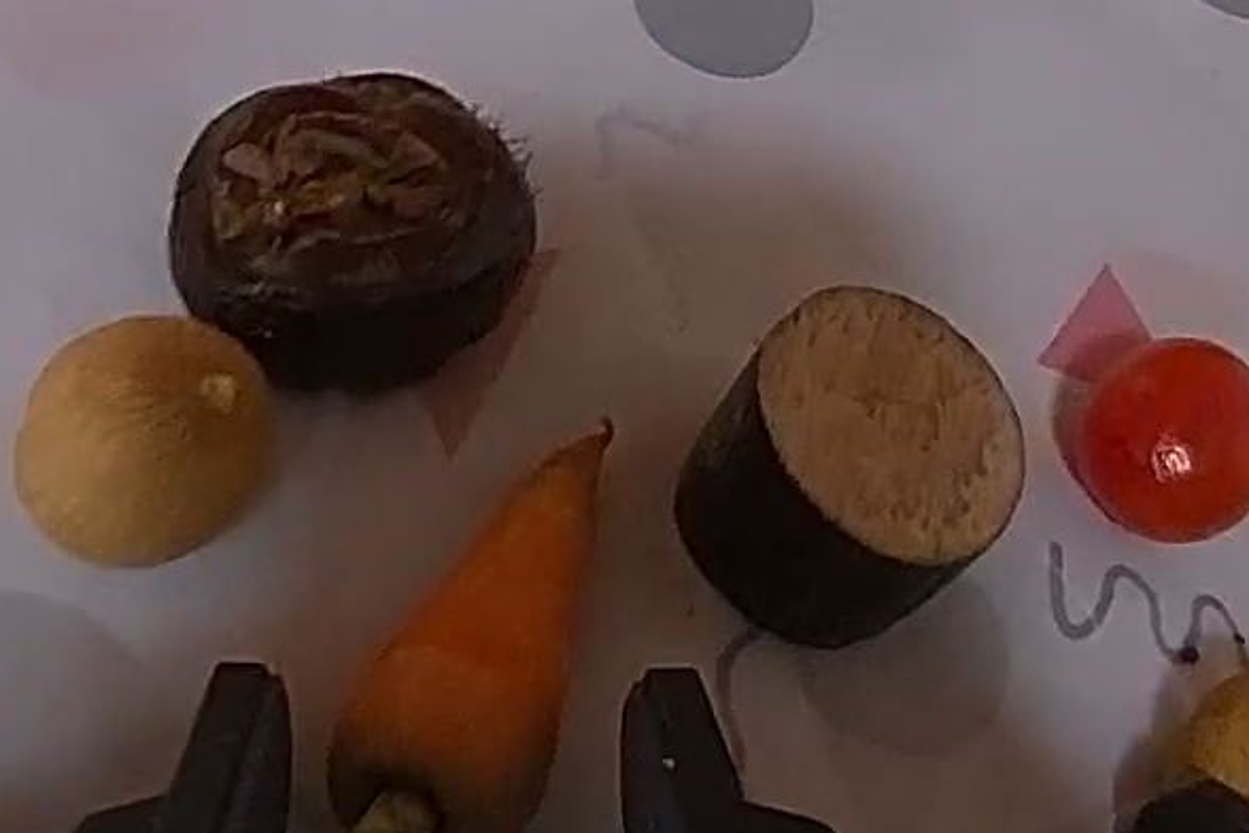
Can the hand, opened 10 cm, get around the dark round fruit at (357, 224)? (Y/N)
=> Y.
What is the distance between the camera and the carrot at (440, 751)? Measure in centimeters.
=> 11.4 cm.
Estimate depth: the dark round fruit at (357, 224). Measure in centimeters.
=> 14.6 cm.
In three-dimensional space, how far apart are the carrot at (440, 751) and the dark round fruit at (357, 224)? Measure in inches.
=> 2.4 in.
